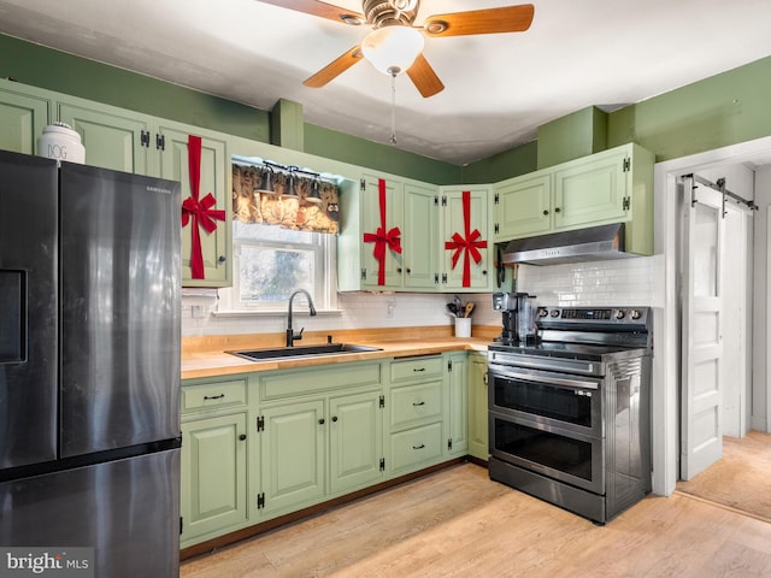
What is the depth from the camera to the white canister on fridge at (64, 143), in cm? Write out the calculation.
Opposite edges: (37, 147), (85, 147)
True size across the view ~ 17.9 cm
Size in the image = 85 - 37 = 48 px
Focal length ~ 440 px
Depth = focal length * true size / size in the image = 440 * 17.9 / 48 = 164.1 cm
